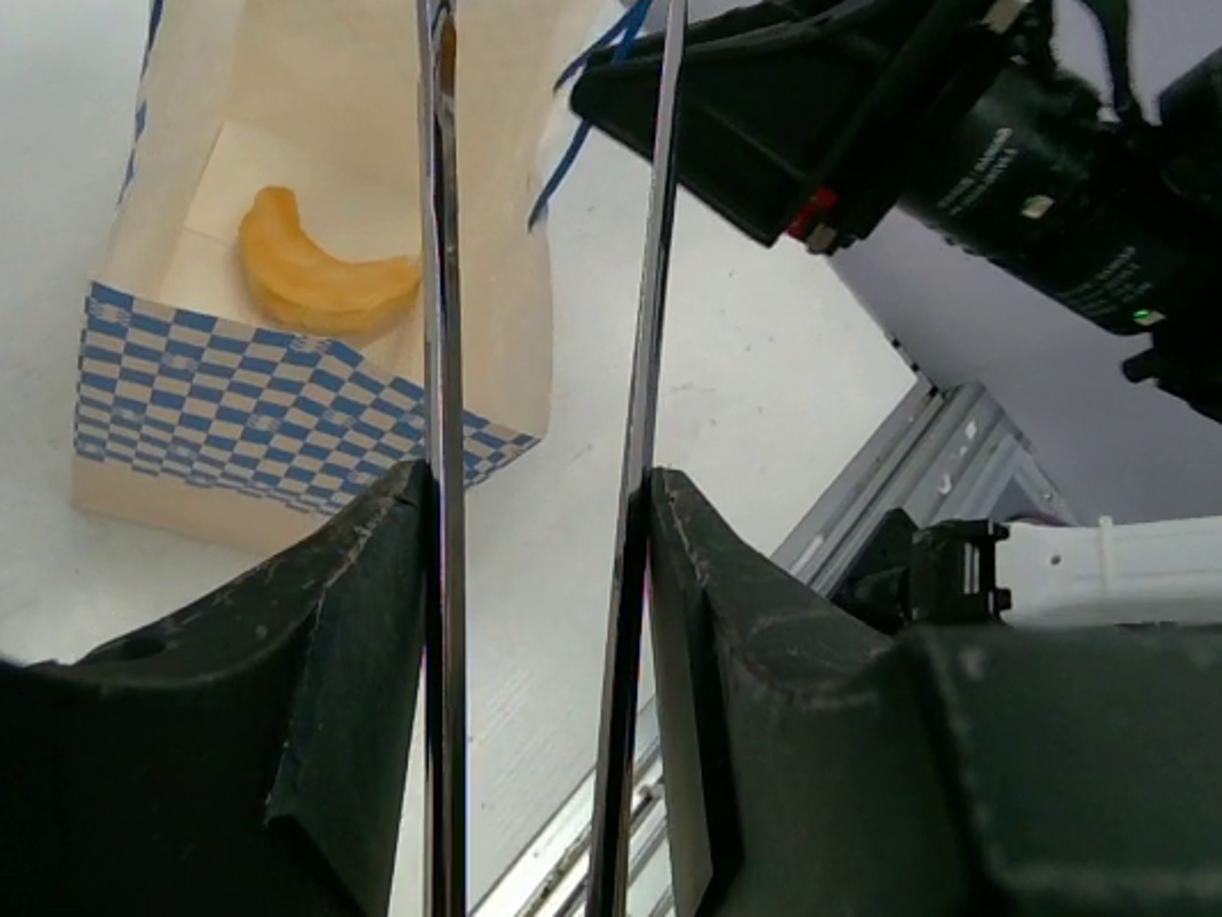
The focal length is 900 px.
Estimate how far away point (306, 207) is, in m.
0.606
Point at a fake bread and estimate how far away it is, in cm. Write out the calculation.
Pixel: (312, 292)
Endpoints: (239, 230), (394, 318)
Apparent span = sqrt((394 - 239)^2 + (318 - 230)^2) = 178 px
Real span: about 10.9 cm
Depth = focal length * real span / apparent span = 900 * 10.9 / 178 = 55.1 cm
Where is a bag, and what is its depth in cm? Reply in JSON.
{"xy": [232, 429], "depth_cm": 34.2}
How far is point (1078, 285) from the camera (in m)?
0.292
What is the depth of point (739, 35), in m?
0.275
